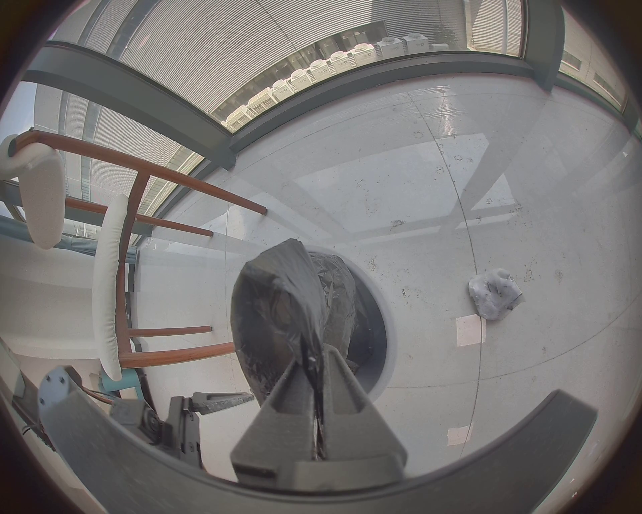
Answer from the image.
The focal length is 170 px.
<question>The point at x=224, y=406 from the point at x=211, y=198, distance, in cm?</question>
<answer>About 90.2 centimeters, straight-line.</answer>
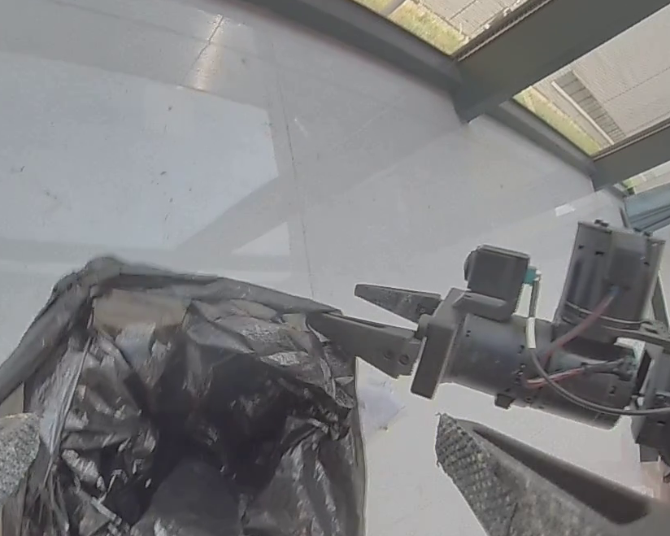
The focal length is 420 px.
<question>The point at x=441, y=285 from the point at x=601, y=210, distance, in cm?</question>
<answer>About 186.3 centimeters, straight-line.</answer>
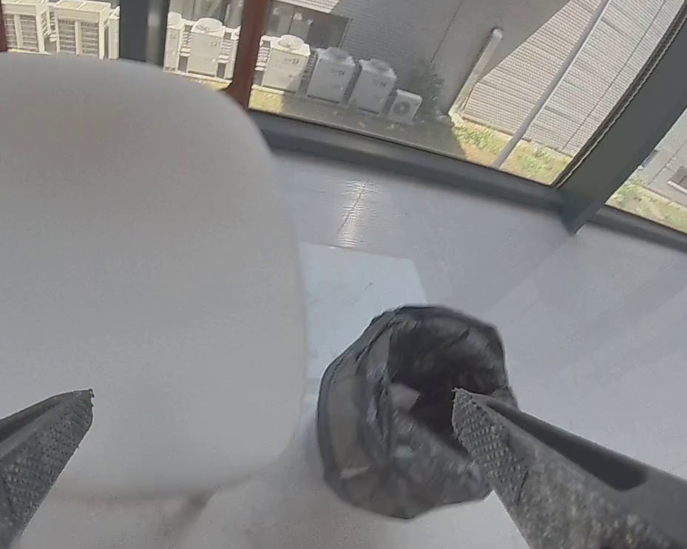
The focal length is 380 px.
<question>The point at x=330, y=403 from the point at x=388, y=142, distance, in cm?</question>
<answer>About 88.3 centimeters, straight-line.</answer>
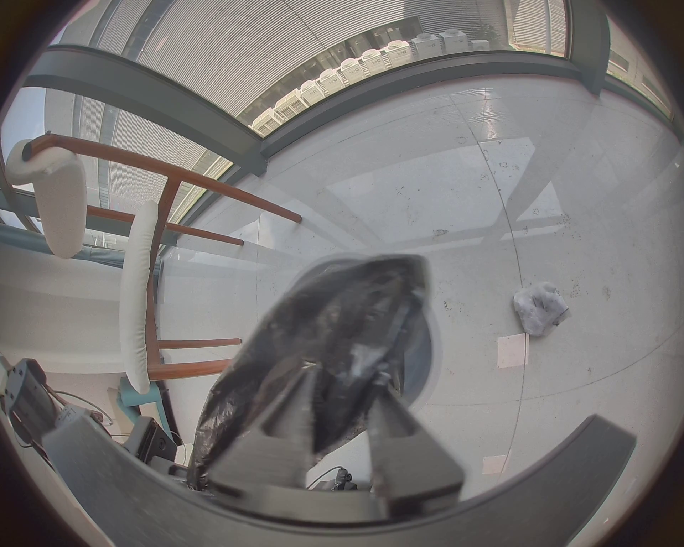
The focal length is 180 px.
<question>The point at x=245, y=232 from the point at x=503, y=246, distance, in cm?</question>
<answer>About 90.2 centimeters, straight-line.</answer>
